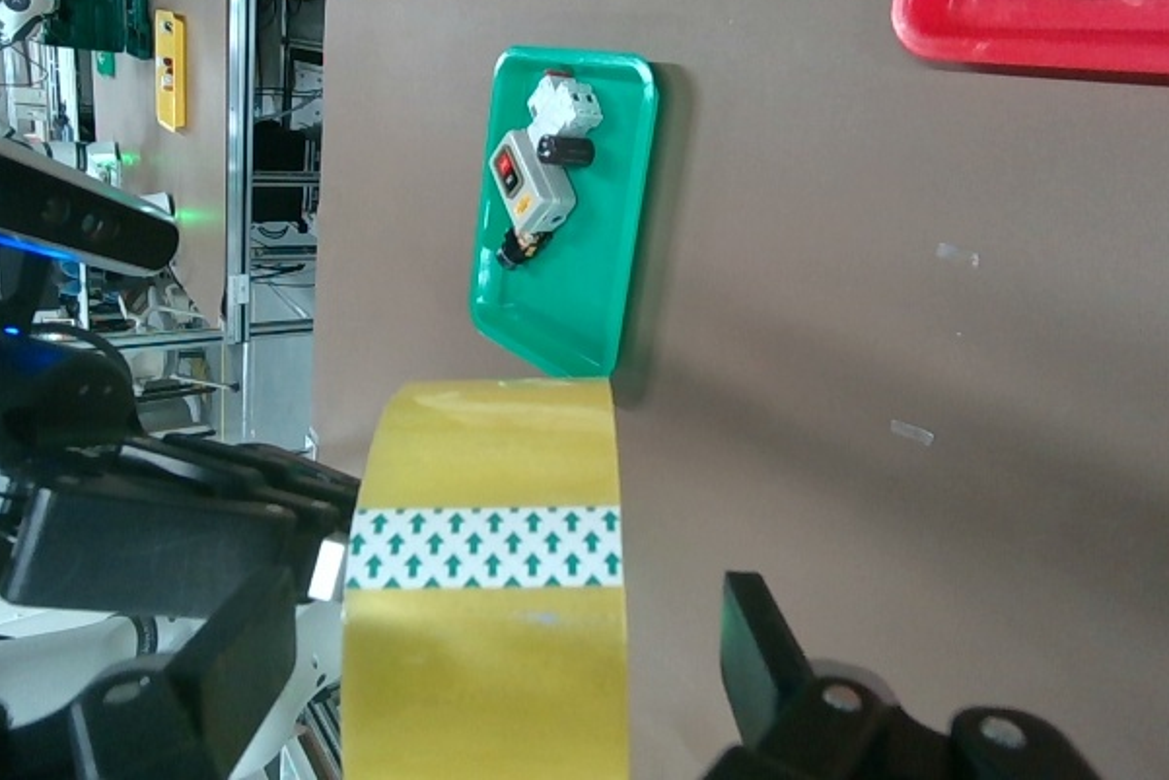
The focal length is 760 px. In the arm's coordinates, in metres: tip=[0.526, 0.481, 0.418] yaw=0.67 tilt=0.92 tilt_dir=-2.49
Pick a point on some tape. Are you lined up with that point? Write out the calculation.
Tape: at (491, 625)
Spot straight below the gripper: (1131, 368)
Gap right in the picture ≈ 0.026 m (as if seen from straight overhead; perspective puts the point's pixel left of the landing spot)
Gap up in the picture ≈ 0.010 m (as if seen from straight overhead; perspective puts the point's pixel below the landing spot)
Picture right, in the arm's axes = (cos(yaw), sin(yaw)) = (cos(0.67), sin(0.67)) = (0.784, 0.621)
Picture up, in the arm's axes = (-sin(yaw), cos(yaw)) = (-0.621, 0.784)
Move = gap right × picture right + gap up × picture up = 0.026 × (0.784, 0.621) + 0.010 × (-0.621, 0.784) = (0.014, 0.024) m
Goal = tip + move = (0.526, 0.481) + (0.014, 0.024) = (0.540, 0.505) m
Length of the move = √(0.014² + 0.024²) = 0.028 m
Lined up (within 0.02 m)? 0.028 ≥ 0.02, so no
